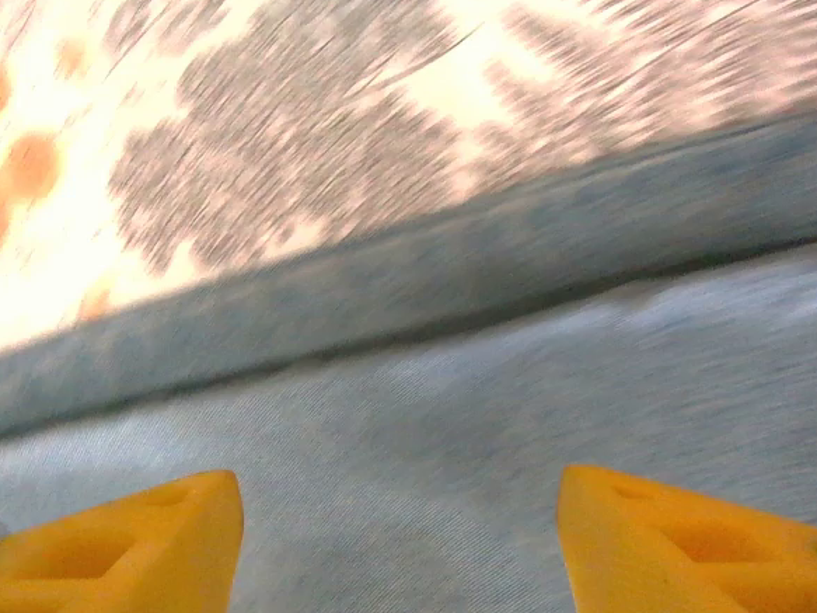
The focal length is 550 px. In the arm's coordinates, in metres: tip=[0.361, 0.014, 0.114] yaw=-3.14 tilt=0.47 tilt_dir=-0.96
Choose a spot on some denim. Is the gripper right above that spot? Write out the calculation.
Denim: at (397, 470)
Where the gripper would land: (478, 372)
Offset right in the picture ≈ -0.030 m
Offset up in the picture ≈ -0.038 m
Picture right, in the arm's axes = (cos(yaw), sin(yaw)) = (cos(-3.14), sin(-3.14)) = (-1.000, -0.002)
Picture up, in the arm's axes = (-sin(yaw), cos(yaw)) = (0.002, -1.000)
Move = offset right × picture right + offset up × picture up = -0.030 × (-1.000, -0.002) + (-0.038) × (0.002, -1.000) = (0.030, 0.038) m
Target = tip + move = (0.361, 0.014) + (0.030, 0.038) = (0.391, 0.052) m
Length of the move = √(0.030² + 0.038²) = 0.048 m
Lined up (within 0.02 m)? 0.048 ≥ 0.02, so no
